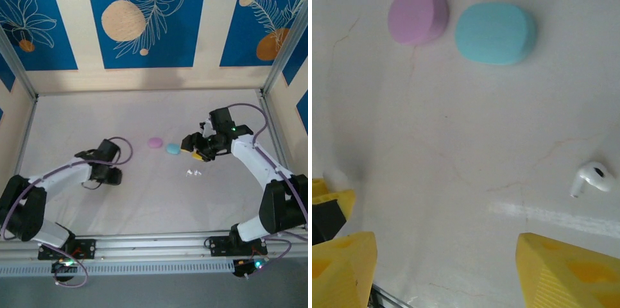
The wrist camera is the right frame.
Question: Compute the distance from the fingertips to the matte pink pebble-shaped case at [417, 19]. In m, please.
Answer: 0.194 metres

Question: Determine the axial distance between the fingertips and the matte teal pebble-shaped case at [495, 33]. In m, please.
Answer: 0.125 metres

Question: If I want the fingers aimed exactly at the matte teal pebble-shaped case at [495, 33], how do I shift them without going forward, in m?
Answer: 0.034 metres right / 0.069 metres up

